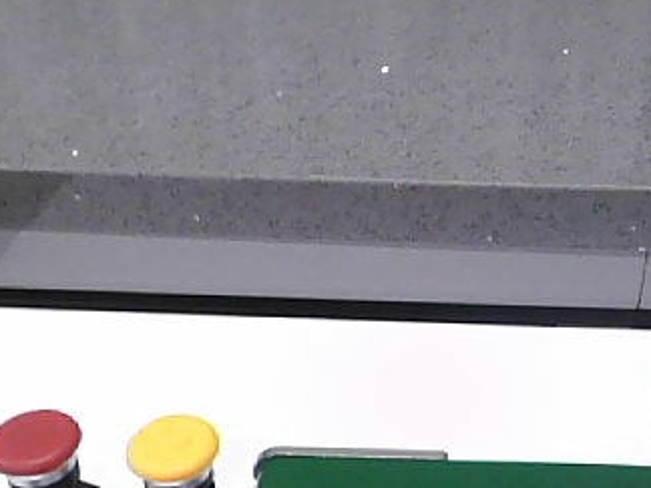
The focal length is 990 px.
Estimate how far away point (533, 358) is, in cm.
57.0
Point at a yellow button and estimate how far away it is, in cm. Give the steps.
Location: (175, 448)
Edges: (129, 449), (218, 449)
Span in pixels = 218 - 129 = 89 px
Physical span: about 3.6 cm
Distance = focal length * physical span / span in pixels = 990 * 3.6 / 89 = 40.0 cm
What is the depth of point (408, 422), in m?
0.529
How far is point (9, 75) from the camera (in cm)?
65.4
